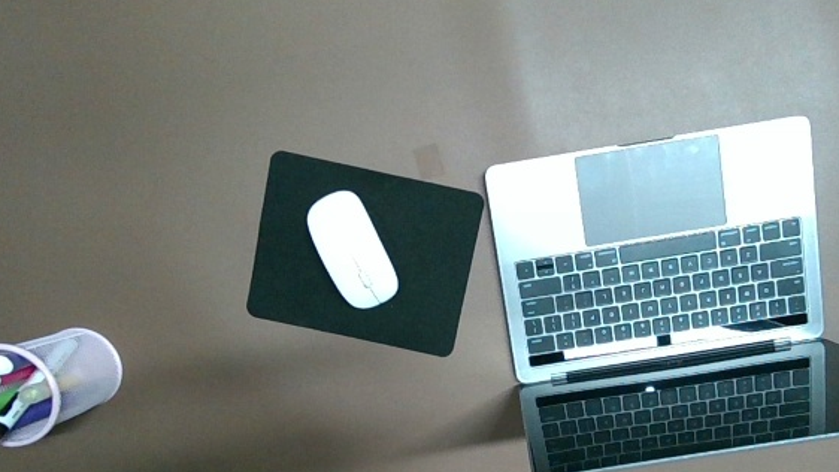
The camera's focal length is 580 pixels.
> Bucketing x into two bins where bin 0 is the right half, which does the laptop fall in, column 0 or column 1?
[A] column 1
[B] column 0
[B] column 0
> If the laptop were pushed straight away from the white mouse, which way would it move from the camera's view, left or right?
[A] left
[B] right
[B] right
